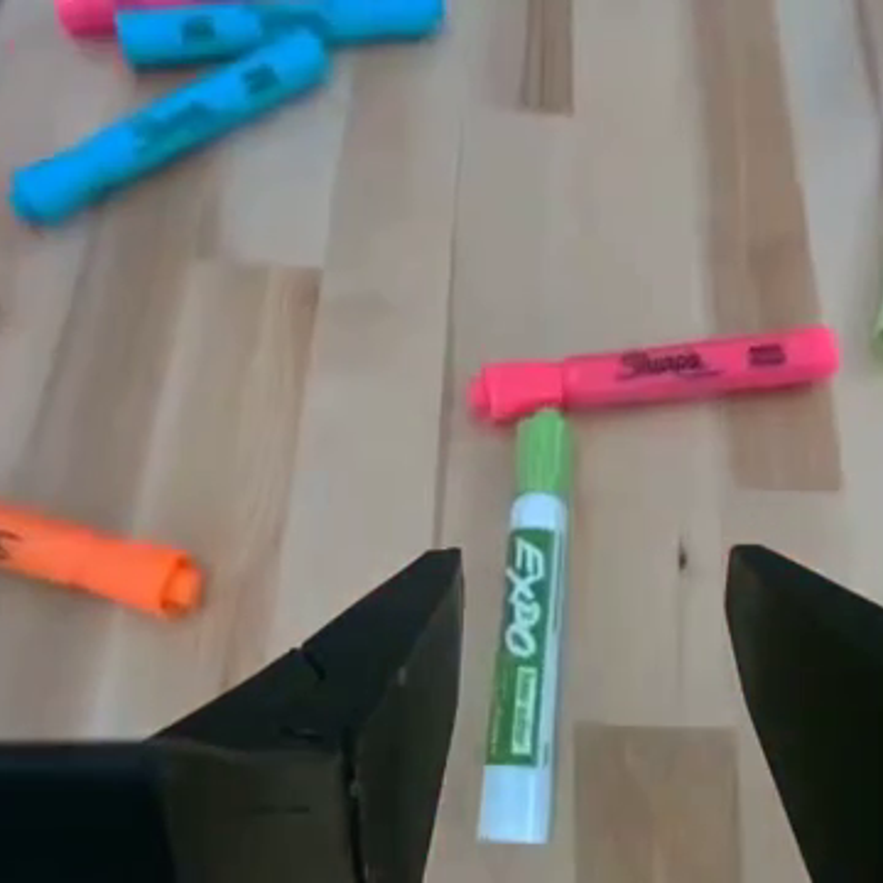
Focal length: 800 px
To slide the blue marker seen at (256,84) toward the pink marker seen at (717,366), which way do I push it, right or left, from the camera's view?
right
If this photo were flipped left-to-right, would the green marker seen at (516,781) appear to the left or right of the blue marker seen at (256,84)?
left
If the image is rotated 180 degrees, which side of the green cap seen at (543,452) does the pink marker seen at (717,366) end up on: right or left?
left
